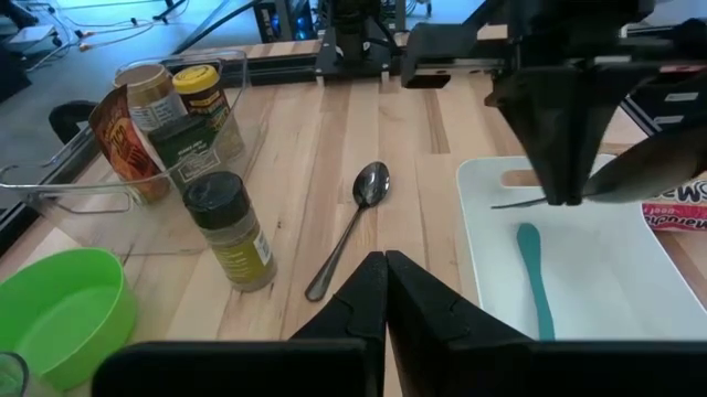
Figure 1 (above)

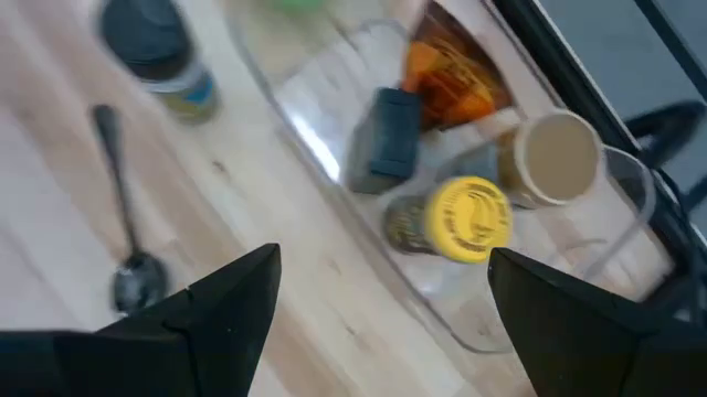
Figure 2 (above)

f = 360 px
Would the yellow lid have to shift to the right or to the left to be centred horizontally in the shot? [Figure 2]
left
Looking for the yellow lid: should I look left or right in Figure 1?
left
